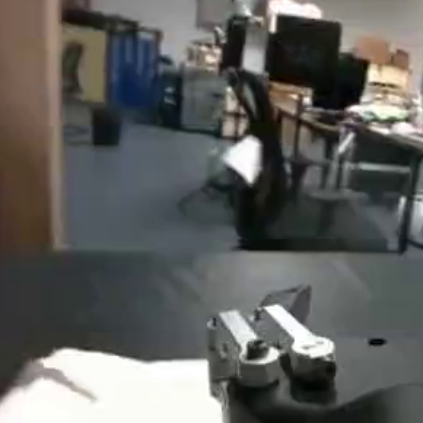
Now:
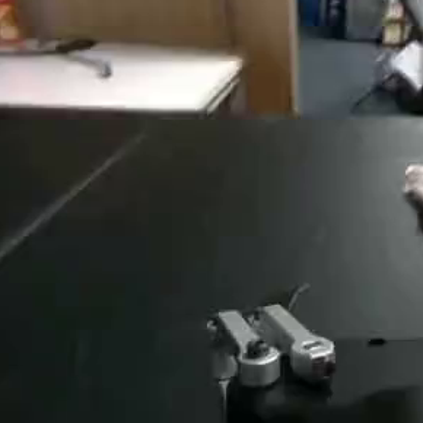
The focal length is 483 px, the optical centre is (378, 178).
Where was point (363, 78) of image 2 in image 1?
[194, 172]
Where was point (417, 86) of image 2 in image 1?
[249, 185]
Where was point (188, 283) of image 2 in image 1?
out of view
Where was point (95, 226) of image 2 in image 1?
out of view
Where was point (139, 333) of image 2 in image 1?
out of view
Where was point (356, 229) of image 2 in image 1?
out of view
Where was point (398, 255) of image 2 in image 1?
out of view
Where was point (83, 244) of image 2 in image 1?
out of view
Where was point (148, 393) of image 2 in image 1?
out of view
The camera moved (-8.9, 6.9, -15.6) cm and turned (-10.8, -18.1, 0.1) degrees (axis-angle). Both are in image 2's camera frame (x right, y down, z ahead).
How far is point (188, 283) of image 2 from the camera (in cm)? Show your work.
Same point in image 1: out of view, so can't triangulate
Depth ≈ 36.9 cm
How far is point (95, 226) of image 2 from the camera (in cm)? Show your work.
Same point in image 1: out of view, so can't triangulate
Depth ≈ 43.3 cm
